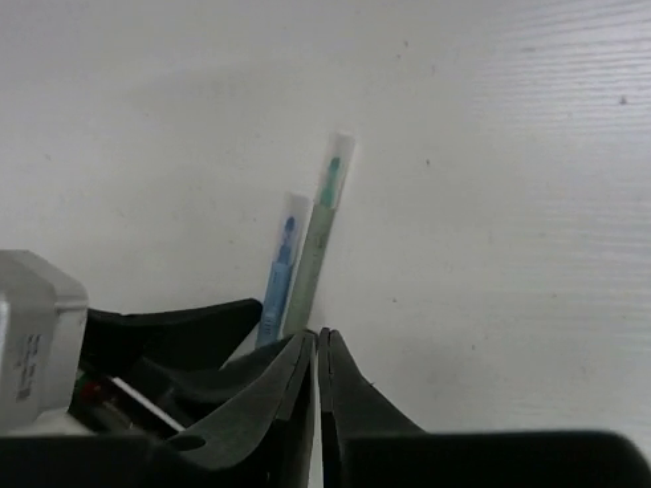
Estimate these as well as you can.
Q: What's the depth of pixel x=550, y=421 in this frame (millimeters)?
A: 244
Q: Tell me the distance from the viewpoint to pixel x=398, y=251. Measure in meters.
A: 0.27
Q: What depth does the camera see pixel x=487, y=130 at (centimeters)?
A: 25
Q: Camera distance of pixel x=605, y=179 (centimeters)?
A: 23
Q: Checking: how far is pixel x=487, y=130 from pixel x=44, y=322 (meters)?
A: 0.20
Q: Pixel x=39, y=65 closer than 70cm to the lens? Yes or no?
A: Yes.
